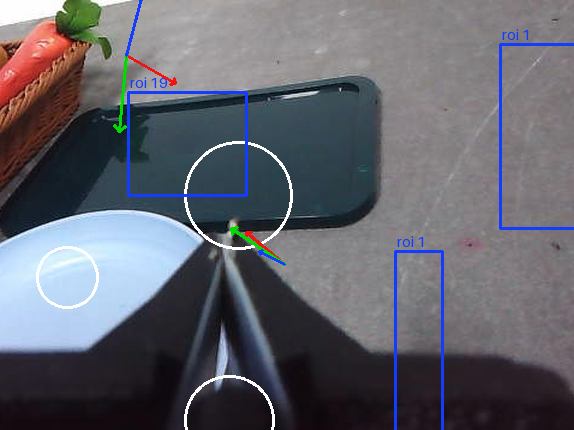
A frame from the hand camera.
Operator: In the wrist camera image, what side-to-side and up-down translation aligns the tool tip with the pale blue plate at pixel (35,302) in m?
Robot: Left: 0.107m and down: 0.123m
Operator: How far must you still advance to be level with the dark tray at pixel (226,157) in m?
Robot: About 0.247m
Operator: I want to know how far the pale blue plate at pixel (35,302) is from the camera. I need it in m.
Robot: About 0.307m
